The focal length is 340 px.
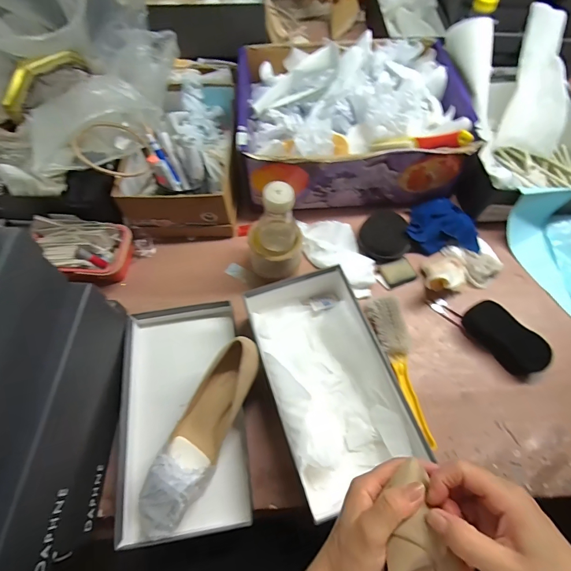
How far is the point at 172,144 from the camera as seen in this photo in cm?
57.1

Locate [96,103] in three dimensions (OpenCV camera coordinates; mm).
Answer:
(-296, -284, 537)

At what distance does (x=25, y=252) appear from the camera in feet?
1.10

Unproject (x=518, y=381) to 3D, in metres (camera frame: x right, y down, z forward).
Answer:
(0.354, 0.146, 0.522)

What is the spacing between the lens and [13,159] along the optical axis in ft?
1.88

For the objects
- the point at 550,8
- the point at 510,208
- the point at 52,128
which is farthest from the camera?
the point at 550,8

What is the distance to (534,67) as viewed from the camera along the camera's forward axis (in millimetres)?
673

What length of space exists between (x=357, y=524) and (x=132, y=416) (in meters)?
0.34

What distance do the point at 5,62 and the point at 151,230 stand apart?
366 mm

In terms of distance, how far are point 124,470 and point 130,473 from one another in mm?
10

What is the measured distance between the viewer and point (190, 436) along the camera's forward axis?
471 mm

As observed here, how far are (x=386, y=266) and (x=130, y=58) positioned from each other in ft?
1.87

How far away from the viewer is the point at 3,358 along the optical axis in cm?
31.2

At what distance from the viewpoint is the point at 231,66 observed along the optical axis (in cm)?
69.8

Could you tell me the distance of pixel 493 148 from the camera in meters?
0.71

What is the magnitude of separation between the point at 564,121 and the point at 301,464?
0.79 m

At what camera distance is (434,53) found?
67.2 centimetres

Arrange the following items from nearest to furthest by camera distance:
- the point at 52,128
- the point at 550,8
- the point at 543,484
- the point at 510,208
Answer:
the point at 543,484, the point at 52,128, the point at 510,208, the point at 550,8

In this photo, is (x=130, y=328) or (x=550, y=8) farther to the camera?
(x=550, y=8)

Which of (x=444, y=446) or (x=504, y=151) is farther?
(x=504, y=151)

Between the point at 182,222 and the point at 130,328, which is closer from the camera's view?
the point at 130,328

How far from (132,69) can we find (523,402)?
83.6cm

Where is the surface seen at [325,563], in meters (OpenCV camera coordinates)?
(0.034, 0.232, 0.286)
